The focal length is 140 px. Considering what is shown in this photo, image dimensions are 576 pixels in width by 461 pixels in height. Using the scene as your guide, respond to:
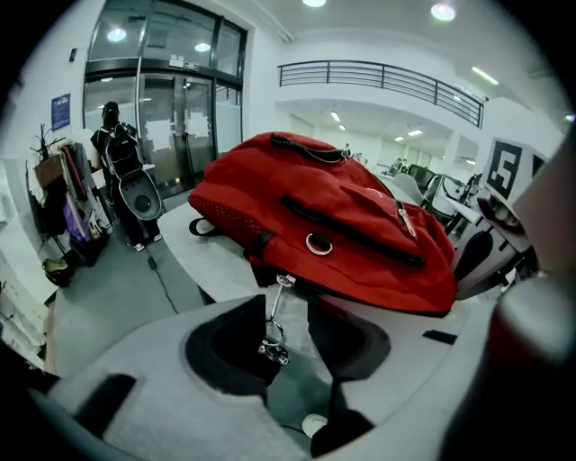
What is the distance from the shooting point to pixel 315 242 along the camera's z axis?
15.1 cm

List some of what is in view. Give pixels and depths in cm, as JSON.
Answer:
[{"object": "backpack", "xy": [342, 225], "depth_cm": 14.2}]

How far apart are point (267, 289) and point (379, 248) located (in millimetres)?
132

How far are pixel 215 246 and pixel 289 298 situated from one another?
0.120 m

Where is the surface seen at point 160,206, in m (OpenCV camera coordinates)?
(-1.715, -0.316, 1.447)

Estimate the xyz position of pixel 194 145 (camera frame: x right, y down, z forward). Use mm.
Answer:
(-1901, -1750, 2233)

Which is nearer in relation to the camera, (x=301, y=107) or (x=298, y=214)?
(x=298, y=214)

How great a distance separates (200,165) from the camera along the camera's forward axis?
252.4 cm

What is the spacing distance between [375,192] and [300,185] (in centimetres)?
11.4

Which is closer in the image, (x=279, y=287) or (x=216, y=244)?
(x=279, y=287)

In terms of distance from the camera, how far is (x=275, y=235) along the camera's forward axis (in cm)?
13.1

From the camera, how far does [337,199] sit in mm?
142

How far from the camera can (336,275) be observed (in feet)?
0.398

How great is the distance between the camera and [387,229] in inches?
5.38

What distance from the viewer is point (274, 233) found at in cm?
13.2

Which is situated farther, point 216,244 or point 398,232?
point 216,244

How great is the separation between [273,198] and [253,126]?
3951 mm

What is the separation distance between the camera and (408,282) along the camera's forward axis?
11.9 cm
